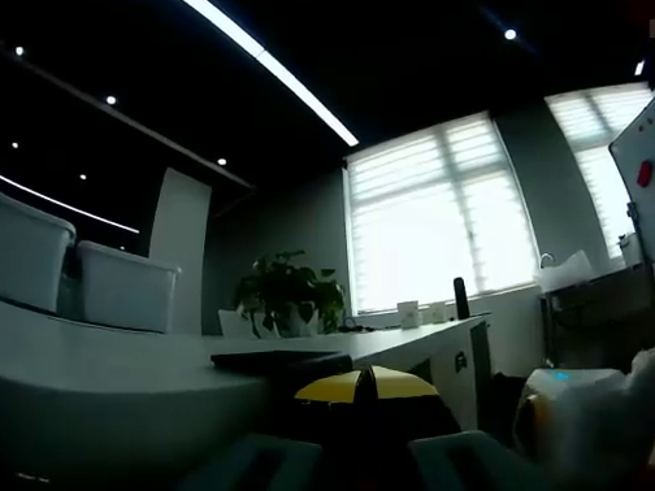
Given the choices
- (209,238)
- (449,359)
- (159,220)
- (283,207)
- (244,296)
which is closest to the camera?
(449,359)

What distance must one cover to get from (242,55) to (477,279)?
2.956m

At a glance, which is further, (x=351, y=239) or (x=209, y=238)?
(x=209, y=238)

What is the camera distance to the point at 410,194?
259.9cm

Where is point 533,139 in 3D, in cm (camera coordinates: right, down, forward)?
(194.1, -102.4, 191.8)

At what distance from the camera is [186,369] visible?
0.096m

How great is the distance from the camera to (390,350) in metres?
0.176

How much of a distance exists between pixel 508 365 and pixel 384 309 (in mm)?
1249

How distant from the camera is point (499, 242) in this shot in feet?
6.510

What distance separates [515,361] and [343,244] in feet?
6.570

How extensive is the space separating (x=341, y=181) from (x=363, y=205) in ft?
1.462

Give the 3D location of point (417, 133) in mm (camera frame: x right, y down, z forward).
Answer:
(951, -1221, 2660)

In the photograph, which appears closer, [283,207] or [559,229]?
[559,229]

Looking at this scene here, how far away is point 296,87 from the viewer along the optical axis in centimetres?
195.6

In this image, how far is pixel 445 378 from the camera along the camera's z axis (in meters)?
0.299

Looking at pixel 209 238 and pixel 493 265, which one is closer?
pixel 493 265

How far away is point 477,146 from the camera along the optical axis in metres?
2.278

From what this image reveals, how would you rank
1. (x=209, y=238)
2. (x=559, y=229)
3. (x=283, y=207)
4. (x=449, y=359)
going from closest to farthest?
(x=449, y=359)
(x=559, y=229)
(x=283, y=207)
(x=209, y=238)

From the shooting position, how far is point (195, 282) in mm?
3004

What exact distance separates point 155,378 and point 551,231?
250.7cm

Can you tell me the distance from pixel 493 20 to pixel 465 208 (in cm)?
185.6

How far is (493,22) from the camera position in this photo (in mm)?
1463

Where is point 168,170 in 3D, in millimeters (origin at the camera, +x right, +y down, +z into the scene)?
(-2041, -902, 2933)
